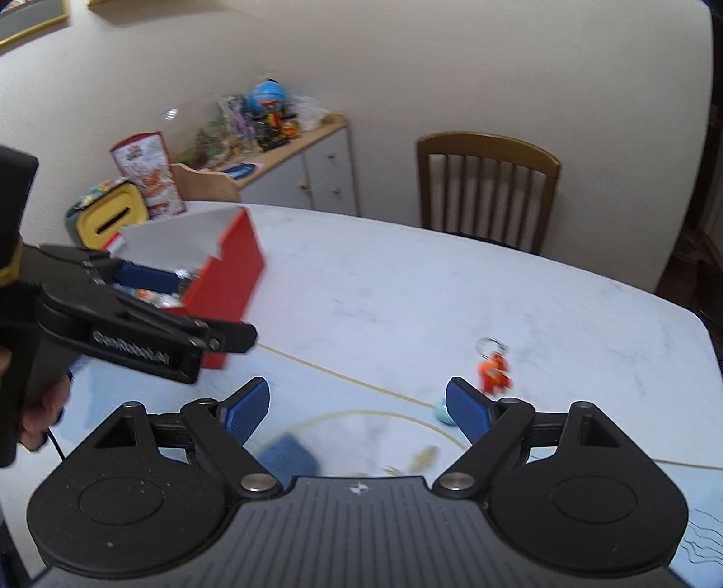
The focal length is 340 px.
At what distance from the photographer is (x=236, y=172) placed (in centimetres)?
83.0

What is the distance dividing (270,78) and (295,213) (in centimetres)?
87.6

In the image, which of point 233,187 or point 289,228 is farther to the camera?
point 233,187

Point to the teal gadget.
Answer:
(442, 410)

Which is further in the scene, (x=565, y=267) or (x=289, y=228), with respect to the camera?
(x=289, y=228)

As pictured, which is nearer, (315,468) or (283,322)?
(315,468)

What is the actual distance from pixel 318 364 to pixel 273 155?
758 millimetres

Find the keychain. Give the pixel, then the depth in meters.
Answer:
[495, 373], 0.330 meters

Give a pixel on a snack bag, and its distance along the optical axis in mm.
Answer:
(149, 174), 660 mm

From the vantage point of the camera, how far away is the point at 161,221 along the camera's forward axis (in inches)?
19.28

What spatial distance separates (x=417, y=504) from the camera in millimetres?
51

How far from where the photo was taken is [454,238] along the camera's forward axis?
21.22 inches

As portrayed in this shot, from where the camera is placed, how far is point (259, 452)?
12.08 inches

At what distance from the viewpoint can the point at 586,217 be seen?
96.7cm

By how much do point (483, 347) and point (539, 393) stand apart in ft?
0.288

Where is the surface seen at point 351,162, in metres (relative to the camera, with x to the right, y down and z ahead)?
(-0.023, -0.549, 1.249)

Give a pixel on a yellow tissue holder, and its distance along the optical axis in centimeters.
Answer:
[109,220], 60.5 centimeters

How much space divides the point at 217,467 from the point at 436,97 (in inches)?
46.31

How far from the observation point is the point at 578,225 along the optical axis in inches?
39.39

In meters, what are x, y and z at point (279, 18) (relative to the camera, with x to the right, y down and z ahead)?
(-0.296, -1.072, 0.914)

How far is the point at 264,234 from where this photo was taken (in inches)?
24.23
